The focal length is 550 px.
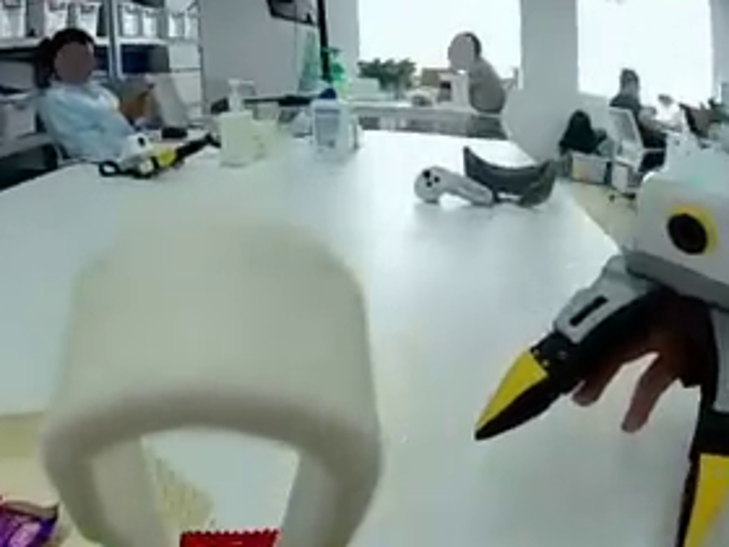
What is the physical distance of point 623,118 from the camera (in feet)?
14.811

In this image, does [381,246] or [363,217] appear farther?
[363,217]

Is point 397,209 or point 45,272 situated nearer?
point 45,272

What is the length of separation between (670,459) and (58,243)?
0.727 meters

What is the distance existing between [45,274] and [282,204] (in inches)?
15.68

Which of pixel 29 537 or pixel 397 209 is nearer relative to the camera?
pixel 29 537

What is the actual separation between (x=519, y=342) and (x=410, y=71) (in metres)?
3.749

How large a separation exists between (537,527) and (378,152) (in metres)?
1.208

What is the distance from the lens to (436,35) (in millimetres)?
5283

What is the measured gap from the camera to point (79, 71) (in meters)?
1.908

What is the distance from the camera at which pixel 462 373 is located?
1.349 ft

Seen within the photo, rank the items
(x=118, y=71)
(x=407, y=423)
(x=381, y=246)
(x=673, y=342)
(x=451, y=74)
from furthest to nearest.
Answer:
(x=451, y=74)
(x=118, y=71)
(x=381, y=246)
(x=407, y=423)
(x=673, y=342)

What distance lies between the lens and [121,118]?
197.7cm

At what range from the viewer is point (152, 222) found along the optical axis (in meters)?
0.754

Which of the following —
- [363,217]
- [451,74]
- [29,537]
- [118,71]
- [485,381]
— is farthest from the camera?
[451,74]

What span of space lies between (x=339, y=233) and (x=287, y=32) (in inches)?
191.06

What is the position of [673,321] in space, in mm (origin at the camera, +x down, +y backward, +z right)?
(22, -277, 179)

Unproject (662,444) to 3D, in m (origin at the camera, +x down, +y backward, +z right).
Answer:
(0.109, -0.335, 0.219)

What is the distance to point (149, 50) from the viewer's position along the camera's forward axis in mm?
3983

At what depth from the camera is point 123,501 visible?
57 millimetres

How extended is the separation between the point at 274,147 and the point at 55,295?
0.999m

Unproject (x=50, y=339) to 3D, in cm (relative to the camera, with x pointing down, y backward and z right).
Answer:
(5.5, -41.3, -26.6)

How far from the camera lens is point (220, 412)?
1.86 inches
